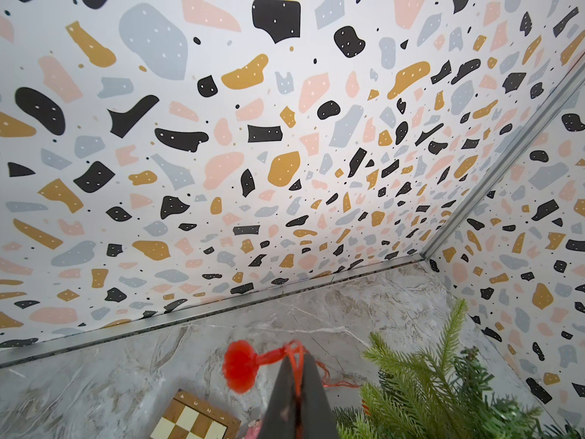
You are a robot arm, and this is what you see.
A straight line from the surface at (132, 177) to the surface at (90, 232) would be 10.8 cm long.
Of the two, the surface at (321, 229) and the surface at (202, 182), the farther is the surface at (321, 229).
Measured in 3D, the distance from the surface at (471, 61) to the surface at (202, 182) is 48.1 cm.
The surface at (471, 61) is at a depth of 41.2 cm.
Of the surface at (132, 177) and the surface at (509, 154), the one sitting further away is the surface at (509, 154).
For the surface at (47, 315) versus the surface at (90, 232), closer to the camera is the surface at (90, 232).
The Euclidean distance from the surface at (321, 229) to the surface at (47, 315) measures 52.8 cm.
